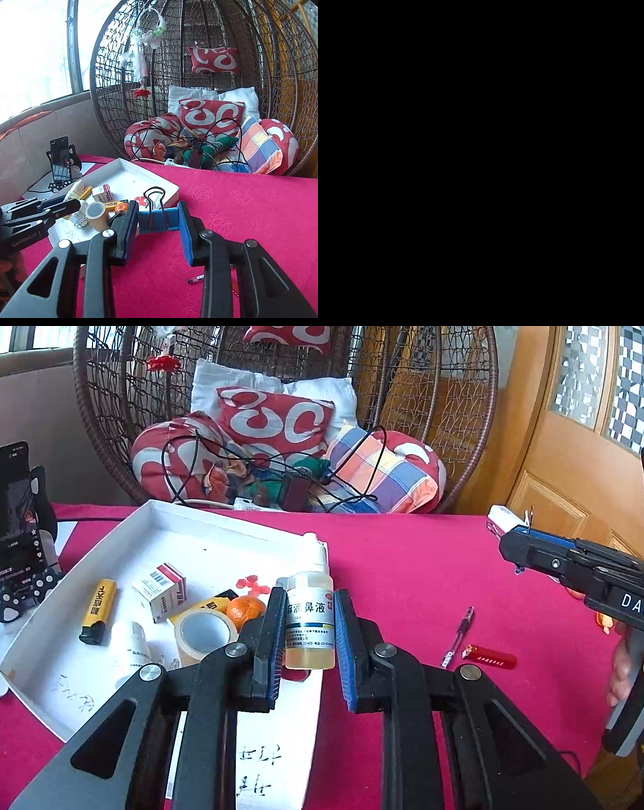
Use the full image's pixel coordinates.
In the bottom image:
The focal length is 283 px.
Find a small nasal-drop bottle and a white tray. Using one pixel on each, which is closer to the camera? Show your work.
Small nasal-drop bottle: pixel (310, 613), depth: about 10.7 cm
White tray: pixel (160, 516), depth: about 35.0 cm
Depths: 10.7 < 35.0
Answer: small nasal-drop bottle
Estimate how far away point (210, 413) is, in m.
0.734
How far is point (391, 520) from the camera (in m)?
0.528
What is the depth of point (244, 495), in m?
0.568
